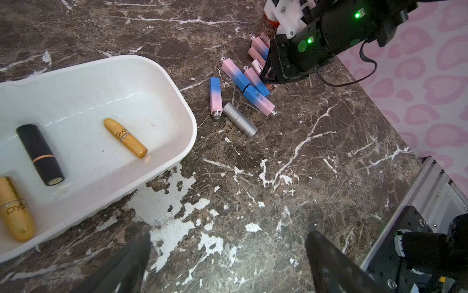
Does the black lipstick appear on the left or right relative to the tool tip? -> left
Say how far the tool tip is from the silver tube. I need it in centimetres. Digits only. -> 23.3
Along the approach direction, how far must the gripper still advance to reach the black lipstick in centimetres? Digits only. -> 11.3
